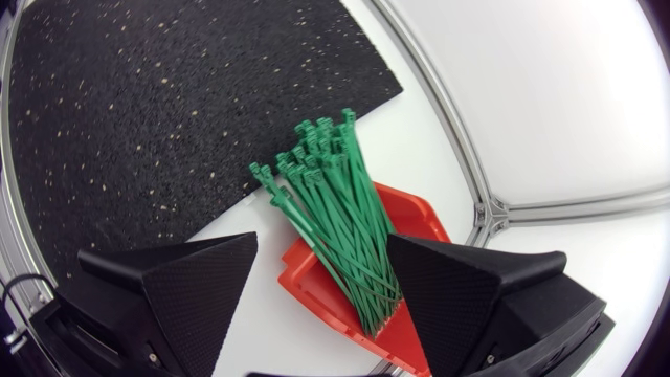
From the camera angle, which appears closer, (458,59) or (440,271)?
(440,271)

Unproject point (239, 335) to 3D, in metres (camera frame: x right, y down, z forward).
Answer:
(-0.103, 0.190, 0.225)

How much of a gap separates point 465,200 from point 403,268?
0.473 metres

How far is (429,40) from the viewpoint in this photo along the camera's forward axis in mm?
401

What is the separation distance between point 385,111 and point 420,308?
34.3 centimetres

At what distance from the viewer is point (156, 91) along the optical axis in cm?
20.5

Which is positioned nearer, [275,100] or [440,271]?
[440,271]

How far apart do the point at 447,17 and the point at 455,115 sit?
0.675ft

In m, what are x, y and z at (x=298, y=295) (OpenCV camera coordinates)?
(-0.024, 0.107, 0.194)

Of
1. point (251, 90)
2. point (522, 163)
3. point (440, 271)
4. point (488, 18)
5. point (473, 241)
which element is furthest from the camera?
point (473, 241)

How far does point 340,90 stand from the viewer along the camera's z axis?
12.61 inches

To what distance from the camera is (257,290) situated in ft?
0.808

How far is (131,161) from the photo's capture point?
188 millimetres

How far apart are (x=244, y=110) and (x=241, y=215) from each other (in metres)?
0.118

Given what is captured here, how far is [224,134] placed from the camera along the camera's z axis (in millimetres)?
241

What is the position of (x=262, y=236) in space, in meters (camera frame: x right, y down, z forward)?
(-0.072, 0.068, 0.259)

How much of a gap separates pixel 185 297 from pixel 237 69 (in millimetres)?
268

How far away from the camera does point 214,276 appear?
0.221 ft

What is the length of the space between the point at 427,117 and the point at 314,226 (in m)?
0.347

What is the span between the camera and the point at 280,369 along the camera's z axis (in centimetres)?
23.9

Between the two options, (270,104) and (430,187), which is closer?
(270,104)

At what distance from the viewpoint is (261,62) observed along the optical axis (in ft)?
0.882

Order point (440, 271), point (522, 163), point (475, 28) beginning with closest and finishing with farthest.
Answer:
point (440, 271), point (475, 28), point (522, 163)
